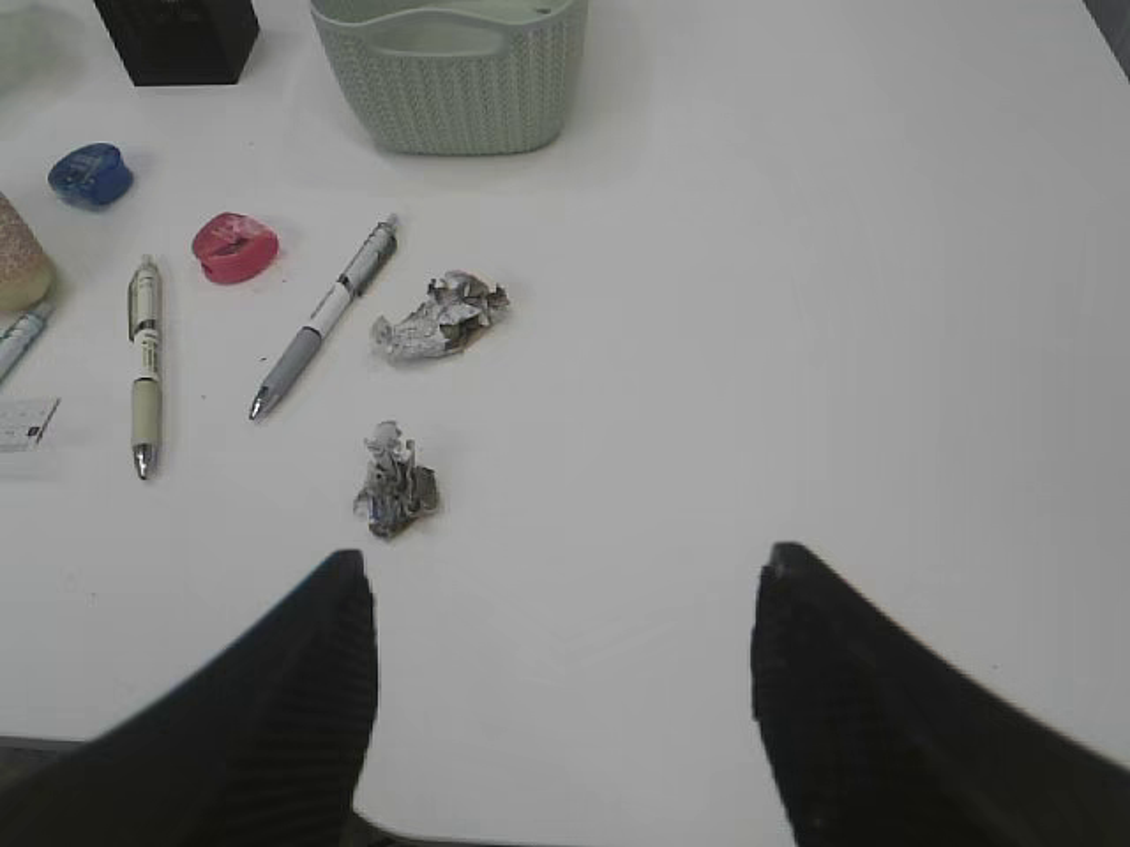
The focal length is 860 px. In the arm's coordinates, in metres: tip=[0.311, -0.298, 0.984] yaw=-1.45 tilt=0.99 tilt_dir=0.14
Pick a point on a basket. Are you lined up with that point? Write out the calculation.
Basket: at (449, 78)
Where the gripper would land if lowered vertically: (566, 799)
Gap right in the picture ≈ -0.058 m
Gap up in the picture ≈ 0.357 m
Picture right, in the arm's axes = (cos(yaw), sin(yaw)) = (cos(-1.45), sin(-1.45)) = (0.121, -0.993)
Picture up, in the arm's axes = (-sin(yaw), cos(yaw)) = (0.993, 0.121)
Move = gap right · picture right + gap up · picture up = -0.058 · (0.121, -0.993) + 0.357 · (0.993, 0.121) = (0.347, 0.101) m
New position = tip + move = (0.311, -0.298) + (0.347, 0.101) = (0.658, -0.197) m
Distance to move = √(0.347² + 0.101²) = 0.361 m
Lined up (within 0.02 m)? 0.361 ≥ 0.02, so no
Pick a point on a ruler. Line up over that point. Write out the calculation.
Ruler: at (25, 419)
Where the gripper would land if lowered vertically: (566, 799)
Gap right in the picture ≈ -0.244 m
Gap up in the picture ≈ 0.164 m
Picture right, in the arm's axes = (cos(yaw), sin(yaw)) = (cos(-1.45), sin(-1.45)) = (0.121, -0.993)
Picture up, in the arm's axes = (-sin(yaw), cos(yaw)) = (0.993, 0.121)
Move = gap right · picture right + gap up · picture up = -0.244 · (0.121, -0.993) + 0.164 · (0.993, 0.121) = (0.133, 0.262) m
New position = tip + move = (0.311, -0.298) + (0.133, 0.262) = (0.444, -0.036) m
Distance to move = √(0.133² + 0.262²) = 0.294 m
Lined up already (within 0.02 m)? 0.294 ≥ 0.02, so no
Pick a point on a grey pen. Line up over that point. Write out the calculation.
Grey pen: at (378, 247)
Where the gripper would land if lowered vertically: (566, 799)
Gap right in the picture ≈ -0.099 m
Gap up in the picture ≈ 0.279 m
Picture right, in the arm's axes = (cos(yaw), sin(yaw)) = (cos(-1.45), sin(-1.45)) = (0.121, -0.993)
Picture up, in the arm's axes = (-sin(yaw), cos(yaw)) = (0.993, 0.121)
Move = gap right · picture right + gap up · picture up = -0.099 · (0.121, -0.993) + 0.279 · (0.993, 0.121) = (0.265, 0.132) m
New position = tip + move = (0.311, -0.298) + (0.265, 0.132) = (0.576, -0.166) m
Distance to move = √(0.265² + 0.132²) = 0.296 m
Lined up already (within 0.02 m)? 0.296 ≥ 0.02, so no
